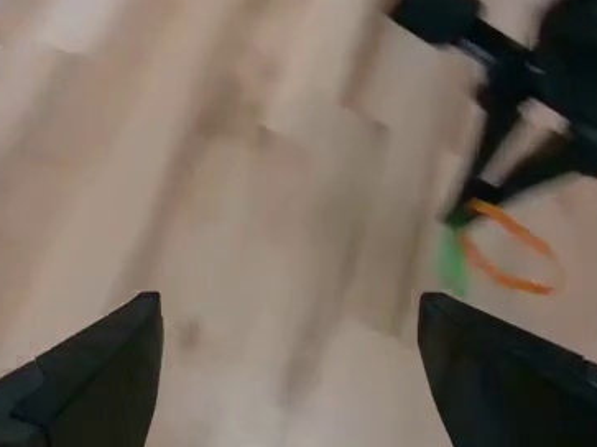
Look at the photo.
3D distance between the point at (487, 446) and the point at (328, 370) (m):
0.244
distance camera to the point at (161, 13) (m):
0.392
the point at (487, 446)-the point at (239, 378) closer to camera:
point at (487, 446)
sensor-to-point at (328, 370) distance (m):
0.323
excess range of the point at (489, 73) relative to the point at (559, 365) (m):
0.190
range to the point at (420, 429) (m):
0.324
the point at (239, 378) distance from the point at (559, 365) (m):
0.250
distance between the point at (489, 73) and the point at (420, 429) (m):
0.205
